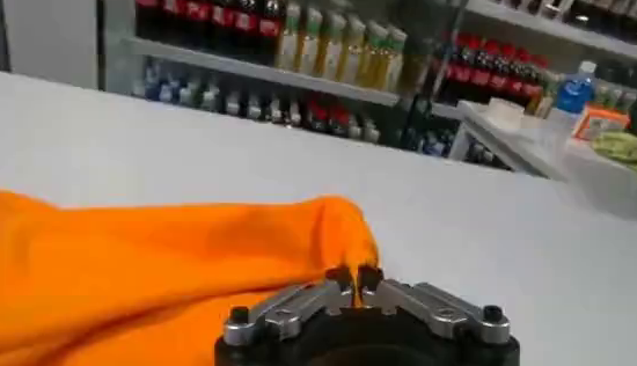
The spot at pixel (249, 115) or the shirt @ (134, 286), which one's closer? the shirt @ (134, 286)
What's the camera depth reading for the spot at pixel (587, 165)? 0.85 m
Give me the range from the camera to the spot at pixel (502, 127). 0.99 m
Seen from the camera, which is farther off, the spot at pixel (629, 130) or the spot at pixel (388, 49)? the spot at pixel (629, 130)
